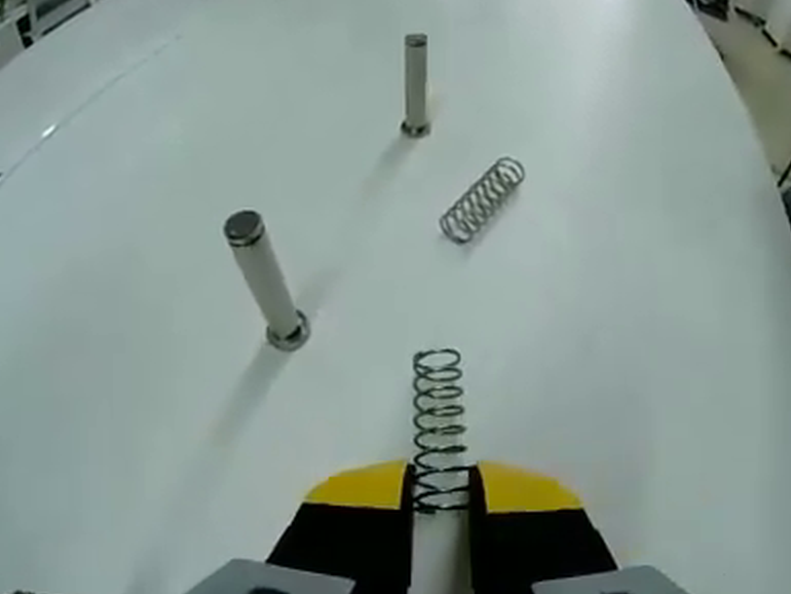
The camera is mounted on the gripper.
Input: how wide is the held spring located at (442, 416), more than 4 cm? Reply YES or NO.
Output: NO
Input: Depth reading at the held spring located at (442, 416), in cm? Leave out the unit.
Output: 13.8
